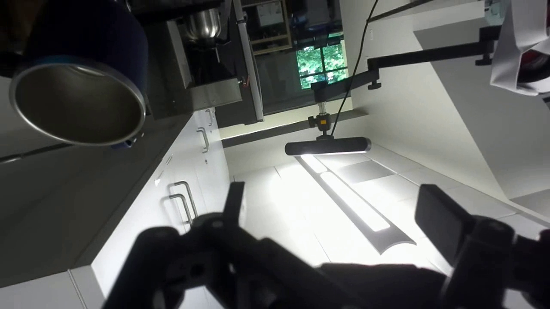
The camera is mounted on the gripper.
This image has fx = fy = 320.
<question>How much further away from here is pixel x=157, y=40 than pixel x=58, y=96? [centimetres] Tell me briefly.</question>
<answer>The difference in camera distance, pixel x=157, y=40 minus pixel x=58, y=96, is 117 centimetres.</answer>
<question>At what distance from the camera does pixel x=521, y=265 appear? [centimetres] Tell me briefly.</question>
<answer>Relative to the camera, pixel x=521, y=265 sits at a depth of 11 centimetres.</answer>
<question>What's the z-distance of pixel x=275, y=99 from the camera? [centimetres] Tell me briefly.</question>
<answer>Measured from the camera, pixel x=275, y=99 is 571 centimetres away.</answer>
